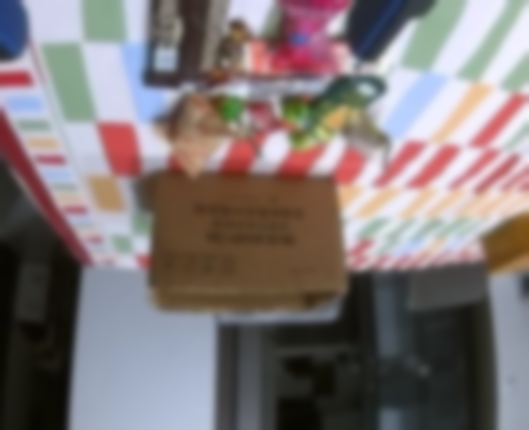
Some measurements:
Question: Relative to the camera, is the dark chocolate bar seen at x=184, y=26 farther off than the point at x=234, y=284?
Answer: No.

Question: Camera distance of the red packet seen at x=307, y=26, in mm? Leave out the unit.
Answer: 242

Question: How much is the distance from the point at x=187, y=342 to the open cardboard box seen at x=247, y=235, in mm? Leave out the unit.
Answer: 1222

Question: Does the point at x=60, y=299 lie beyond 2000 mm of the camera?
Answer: Yes.

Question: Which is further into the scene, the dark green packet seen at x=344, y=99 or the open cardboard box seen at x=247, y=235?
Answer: open cardboard box

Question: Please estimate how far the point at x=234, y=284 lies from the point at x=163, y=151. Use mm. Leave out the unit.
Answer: 167

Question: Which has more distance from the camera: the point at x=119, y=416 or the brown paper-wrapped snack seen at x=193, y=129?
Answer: point at x=119, y=416

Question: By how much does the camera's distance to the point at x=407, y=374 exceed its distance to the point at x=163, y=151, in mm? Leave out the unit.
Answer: 1372

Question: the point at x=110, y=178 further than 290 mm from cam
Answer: Yes.

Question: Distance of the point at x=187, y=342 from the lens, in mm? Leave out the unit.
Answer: 1516

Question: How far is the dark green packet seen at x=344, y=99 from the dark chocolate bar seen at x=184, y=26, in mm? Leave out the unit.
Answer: 166

